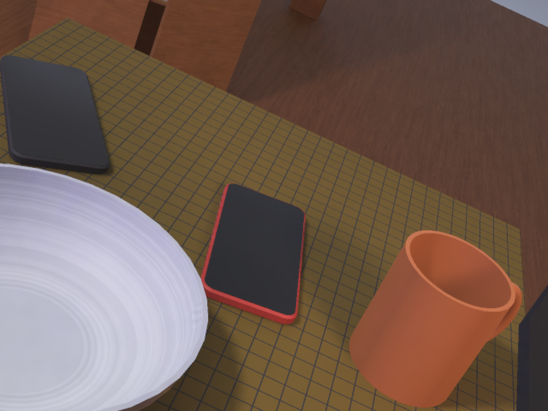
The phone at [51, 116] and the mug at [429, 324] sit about 338 millimeters from each other.
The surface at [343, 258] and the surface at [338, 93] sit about 2185 millimeters from each other.
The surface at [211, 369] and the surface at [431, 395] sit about 149 millimeters from each other.
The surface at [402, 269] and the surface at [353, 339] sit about 73 millimeters from each other.
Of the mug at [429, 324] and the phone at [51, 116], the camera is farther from the phone.
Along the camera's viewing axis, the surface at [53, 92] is 688 millimeters out.
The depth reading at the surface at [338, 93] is 2802 millimeters.
